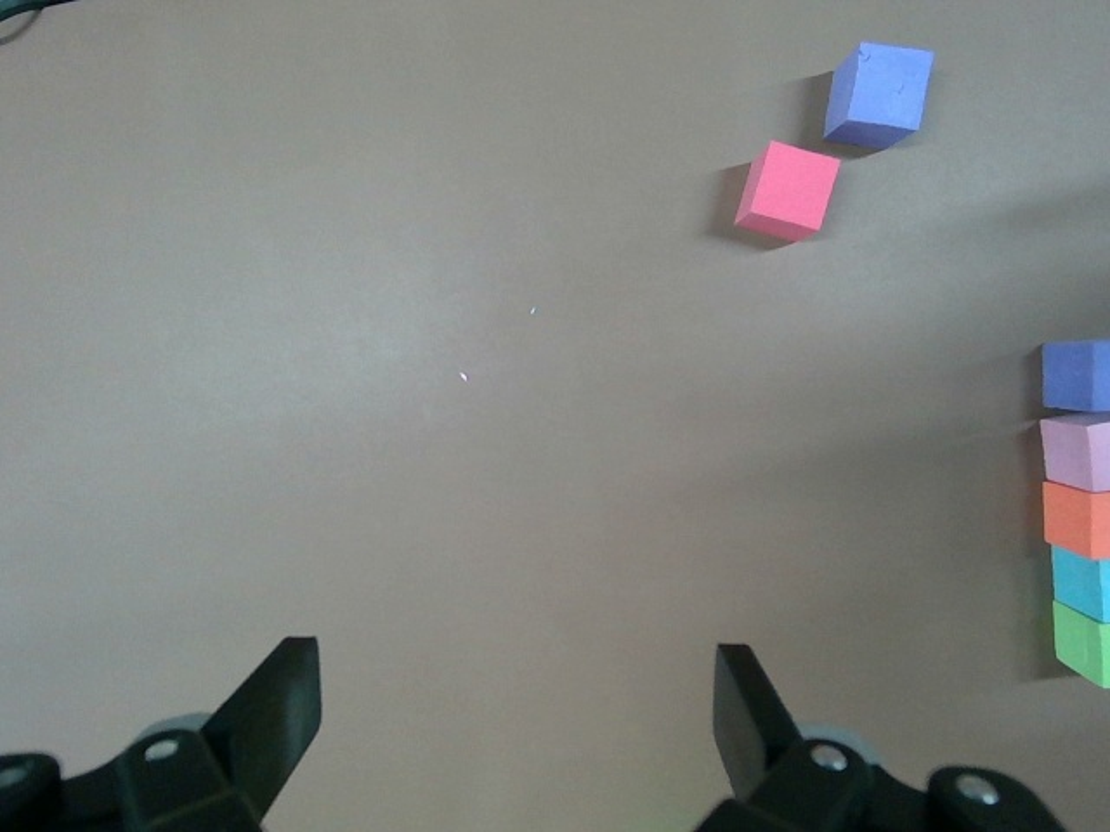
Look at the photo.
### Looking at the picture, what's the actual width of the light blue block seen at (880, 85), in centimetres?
7.5 centimetres

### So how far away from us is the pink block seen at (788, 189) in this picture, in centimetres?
55.1 centimetres

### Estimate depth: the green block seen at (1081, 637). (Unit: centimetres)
61.5 centimetres

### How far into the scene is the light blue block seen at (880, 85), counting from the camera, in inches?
21.4 inches

